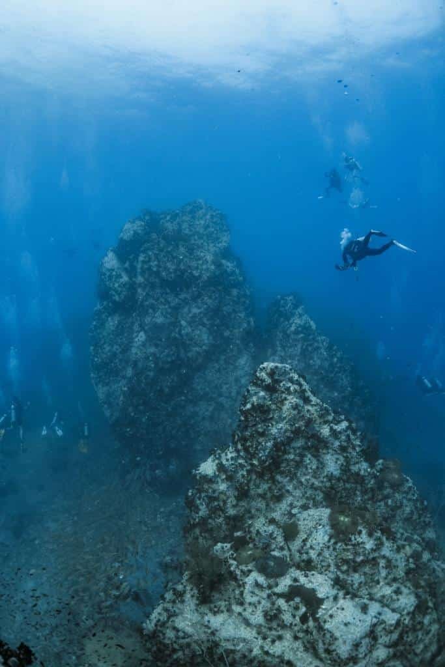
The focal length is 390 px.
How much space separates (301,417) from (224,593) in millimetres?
2723

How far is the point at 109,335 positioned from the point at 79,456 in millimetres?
5611

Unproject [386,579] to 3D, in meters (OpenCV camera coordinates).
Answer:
(1.97, 2.96, 4.66)

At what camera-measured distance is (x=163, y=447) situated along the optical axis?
13.1 meters

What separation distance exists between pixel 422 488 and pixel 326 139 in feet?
166

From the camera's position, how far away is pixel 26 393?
87.8 feet

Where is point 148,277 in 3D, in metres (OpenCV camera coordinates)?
(-2.82, -2.13, 14.83)

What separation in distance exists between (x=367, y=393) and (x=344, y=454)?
9.61 m

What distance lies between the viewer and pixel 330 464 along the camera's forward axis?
621 centimetres

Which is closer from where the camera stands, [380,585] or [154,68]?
[380,585]

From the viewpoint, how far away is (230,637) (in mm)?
4523

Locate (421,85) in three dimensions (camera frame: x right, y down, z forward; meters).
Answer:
(15.72, -19.60, 30.53)

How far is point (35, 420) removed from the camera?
73.6 ft

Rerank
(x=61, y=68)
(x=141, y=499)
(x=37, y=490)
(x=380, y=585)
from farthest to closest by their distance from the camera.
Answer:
(x=61, y=68)
(x=37, y=490)
(x=141, y=499)
(x=380, y=585)

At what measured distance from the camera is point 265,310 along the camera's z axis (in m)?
18.4

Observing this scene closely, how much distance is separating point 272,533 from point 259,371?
8.16 ft

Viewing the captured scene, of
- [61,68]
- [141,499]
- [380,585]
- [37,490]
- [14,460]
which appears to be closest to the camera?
[380,585]

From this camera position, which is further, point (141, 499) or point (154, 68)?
point (154, 68)

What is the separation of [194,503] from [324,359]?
9966mm

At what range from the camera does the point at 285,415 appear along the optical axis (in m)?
6.30

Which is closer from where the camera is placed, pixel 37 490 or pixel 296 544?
pixel 296 544

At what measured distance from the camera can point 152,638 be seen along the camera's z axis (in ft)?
15.9

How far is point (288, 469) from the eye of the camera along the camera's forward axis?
620 cm
